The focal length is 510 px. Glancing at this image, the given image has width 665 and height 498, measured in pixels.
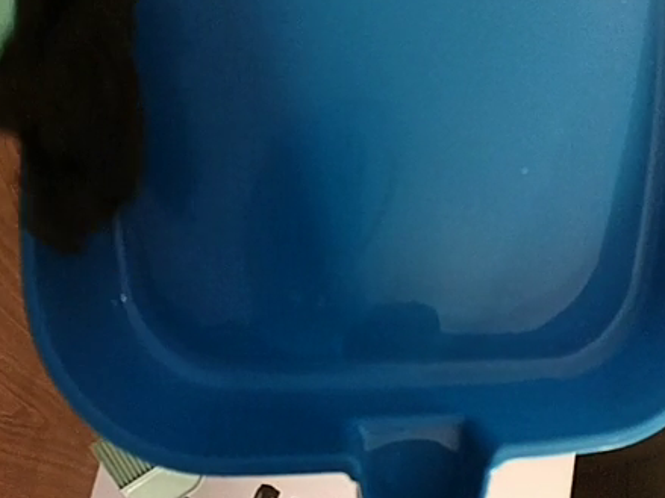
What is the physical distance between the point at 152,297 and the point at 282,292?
24 mm

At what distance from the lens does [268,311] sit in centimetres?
9.1

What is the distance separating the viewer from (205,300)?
9.0cm

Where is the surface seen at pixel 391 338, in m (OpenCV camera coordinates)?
(0.011, 0.016, 0.092)

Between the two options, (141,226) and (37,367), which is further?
(37,367)

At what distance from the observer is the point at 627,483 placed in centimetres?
243.6

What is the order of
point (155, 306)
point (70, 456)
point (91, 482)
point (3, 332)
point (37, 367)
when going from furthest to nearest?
1. point (91, 482)
2. point (70, 456)
3. point (37, 367)
4. point (3, 332)
5. point (155, 306)

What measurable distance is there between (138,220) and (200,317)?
0.069 ft

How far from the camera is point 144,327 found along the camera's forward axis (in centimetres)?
8.7

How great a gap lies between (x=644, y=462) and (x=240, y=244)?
3.154m

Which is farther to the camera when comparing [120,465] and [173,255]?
[120,465]

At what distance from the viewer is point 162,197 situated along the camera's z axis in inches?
3.53

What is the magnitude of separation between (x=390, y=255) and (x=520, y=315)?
0.093 ft

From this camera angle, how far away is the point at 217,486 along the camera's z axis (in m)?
0.883

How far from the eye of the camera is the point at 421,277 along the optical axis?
0.303ft

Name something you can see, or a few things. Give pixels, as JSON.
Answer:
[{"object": "dustpan", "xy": [409, 164]}, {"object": "black scrap", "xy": [68, 88]}]

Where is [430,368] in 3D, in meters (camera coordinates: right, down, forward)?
(0.018, 0.022, 0.090)

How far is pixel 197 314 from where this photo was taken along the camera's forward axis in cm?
9.0
